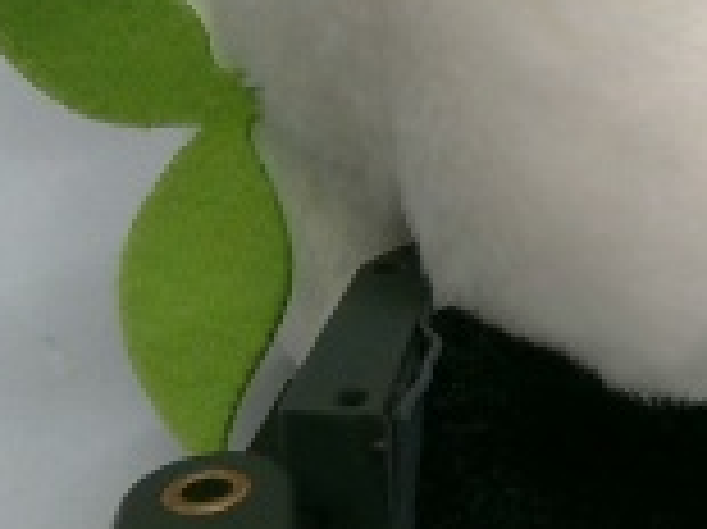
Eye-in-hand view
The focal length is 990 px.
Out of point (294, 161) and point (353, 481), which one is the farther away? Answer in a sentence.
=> My answer is point (294, 161).
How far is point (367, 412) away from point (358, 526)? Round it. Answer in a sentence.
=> It's about 1 cm.
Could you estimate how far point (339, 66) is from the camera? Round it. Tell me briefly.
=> Looks like 9 cm.
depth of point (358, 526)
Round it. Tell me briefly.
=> Somewhere near 8 cm.
